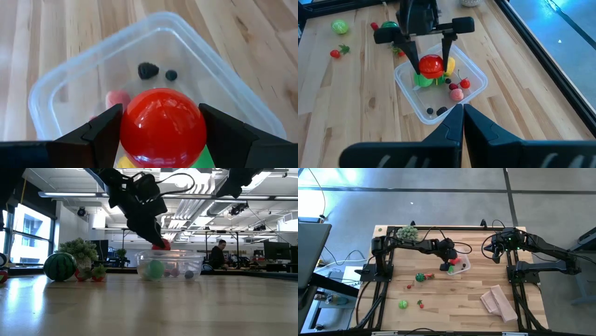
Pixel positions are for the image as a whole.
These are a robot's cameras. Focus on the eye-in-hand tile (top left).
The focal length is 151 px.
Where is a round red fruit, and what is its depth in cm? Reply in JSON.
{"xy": [163, 128], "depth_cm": 8.3}
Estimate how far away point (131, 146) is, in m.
0.09
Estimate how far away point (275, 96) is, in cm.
19.0
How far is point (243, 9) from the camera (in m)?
0.24
